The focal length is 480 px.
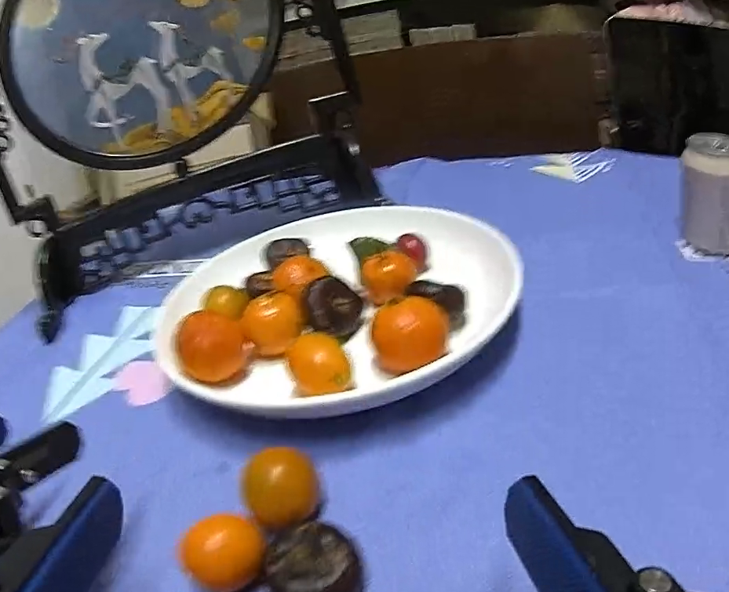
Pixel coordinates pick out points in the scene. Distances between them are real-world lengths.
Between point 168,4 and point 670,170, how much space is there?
587 mm

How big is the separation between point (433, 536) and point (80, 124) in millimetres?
488

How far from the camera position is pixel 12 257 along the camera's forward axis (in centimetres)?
115.8

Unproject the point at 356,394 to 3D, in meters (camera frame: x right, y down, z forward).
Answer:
(-0.003, 0.045, 0.222)

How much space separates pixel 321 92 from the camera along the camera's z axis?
3.775 ft

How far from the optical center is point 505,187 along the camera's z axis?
1.702 feet

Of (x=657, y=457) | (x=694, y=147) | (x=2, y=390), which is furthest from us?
(x=2, y=390)

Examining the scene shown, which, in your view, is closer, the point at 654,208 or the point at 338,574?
the point at 338,574

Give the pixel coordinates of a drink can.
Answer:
(716, 194)

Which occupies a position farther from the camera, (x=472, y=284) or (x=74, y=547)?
(x=472, y=284)

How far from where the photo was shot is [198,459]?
0.249m

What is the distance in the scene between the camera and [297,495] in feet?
0.628

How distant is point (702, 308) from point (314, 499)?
0.933 feet

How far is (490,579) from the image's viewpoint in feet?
0.537

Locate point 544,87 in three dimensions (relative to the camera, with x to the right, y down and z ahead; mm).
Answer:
(427, -490, 997)

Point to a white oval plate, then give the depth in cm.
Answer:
(493, 253), 33.8 cm

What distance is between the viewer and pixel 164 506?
22.1 cm

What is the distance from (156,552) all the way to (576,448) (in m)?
0.212

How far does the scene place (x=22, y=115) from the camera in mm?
389

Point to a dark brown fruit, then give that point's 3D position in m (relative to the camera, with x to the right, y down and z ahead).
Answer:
[314,568], at (-0.017, 0.101, 0.158)
